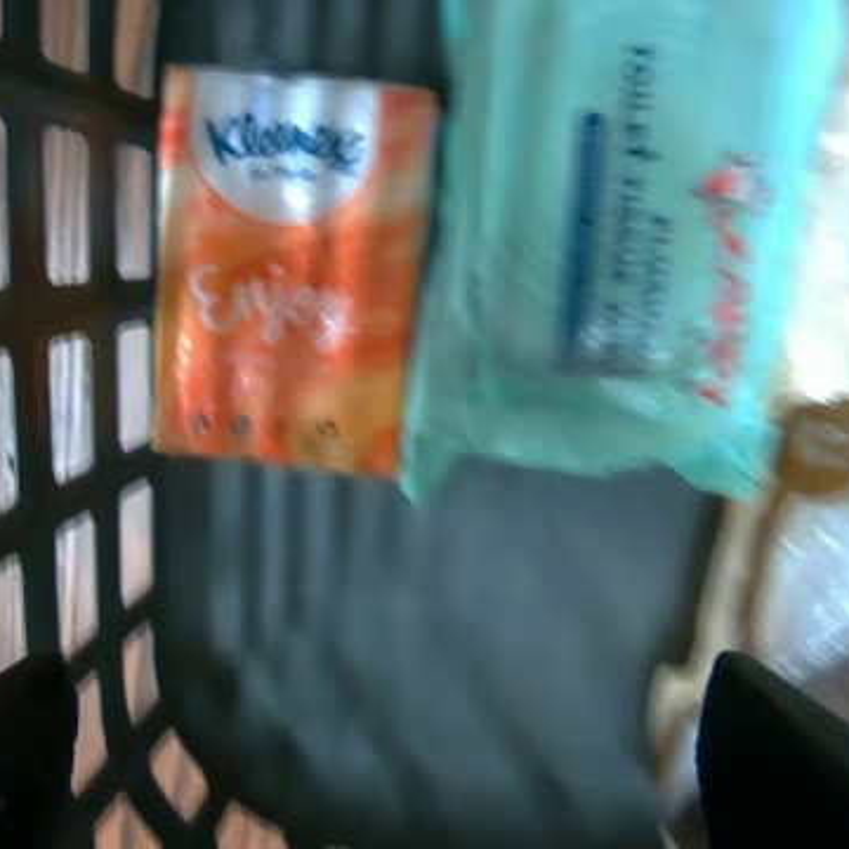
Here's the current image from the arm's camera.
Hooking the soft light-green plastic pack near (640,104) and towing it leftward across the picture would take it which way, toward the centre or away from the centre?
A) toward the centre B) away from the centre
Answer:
A)
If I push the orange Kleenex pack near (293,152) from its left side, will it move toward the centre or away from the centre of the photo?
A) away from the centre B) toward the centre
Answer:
B)
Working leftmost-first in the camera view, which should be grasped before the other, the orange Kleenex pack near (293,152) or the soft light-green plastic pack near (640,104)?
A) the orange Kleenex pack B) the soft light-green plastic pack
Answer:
A)
